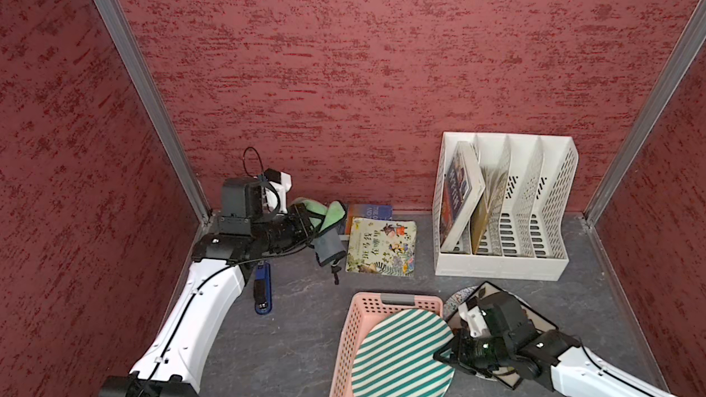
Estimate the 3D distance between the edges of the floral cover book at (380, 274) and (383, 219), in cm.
16.2
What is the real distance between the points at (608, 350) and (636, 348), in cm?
8.6
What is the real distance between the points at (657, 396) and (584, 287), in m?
0.631
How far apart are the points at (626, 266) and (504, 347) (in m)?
0.679
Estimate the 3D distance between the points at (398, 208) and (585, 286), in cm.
56.7
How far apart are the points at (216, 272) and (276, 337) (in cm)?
47.2
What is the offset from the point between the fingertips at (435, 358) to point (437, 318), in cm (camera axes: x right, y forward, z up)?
1.0, 4.8, 7.3
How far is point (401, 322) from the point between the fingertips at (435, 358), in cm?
13.1
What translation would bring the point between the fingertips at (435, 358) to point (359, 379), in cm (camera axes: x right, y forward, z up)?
-15.9, 6.9, -6.6
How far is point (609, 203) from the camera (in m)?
1.191
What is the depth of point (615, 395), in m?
0.509
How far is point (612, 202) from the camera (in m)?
1.178
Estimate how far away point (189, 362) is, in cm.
45.3
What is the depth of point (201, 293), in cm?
51.5
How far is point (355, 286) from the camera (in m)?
1.062
